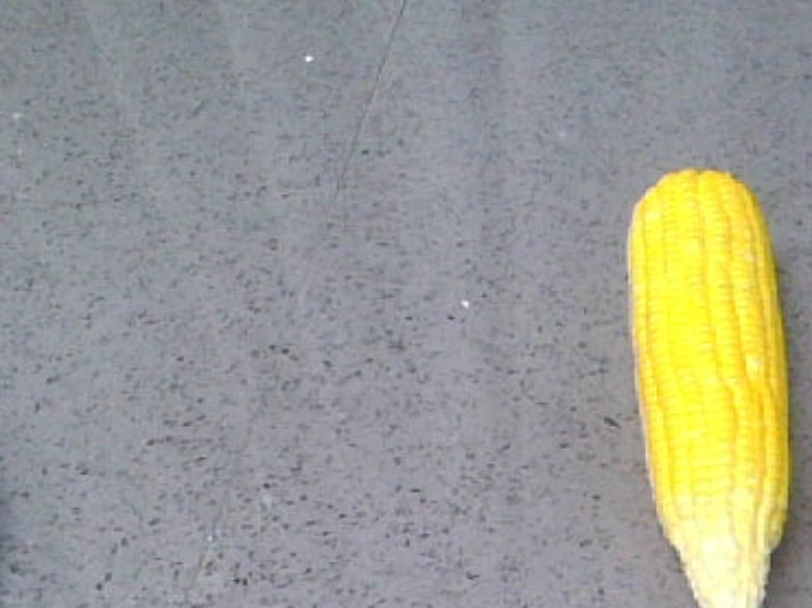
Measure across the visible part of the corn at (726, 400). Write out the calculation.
Actual span ≈ 4.5 cm
Edge pixels: (641, 407), (787, 396)
Span in pixels = sqrt((787 - 641)^2 + (407 - 396)^2) = 146 px
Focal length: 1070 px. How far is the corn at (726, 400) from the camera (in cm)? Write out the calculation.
Distance = focal length * actual span / span in pixels = 1070 * 4.5 / 146 = 33.0 cm
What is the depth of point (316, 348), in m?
0.39
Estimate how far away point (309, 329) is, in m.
0.40
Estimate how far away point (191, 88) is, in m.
0.50
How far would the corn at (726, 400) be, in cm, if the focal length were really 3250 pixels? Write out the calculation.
Distance = focal length * actual span / span in pixels = 3250 * 4.5 / 146 = 100.2 cm
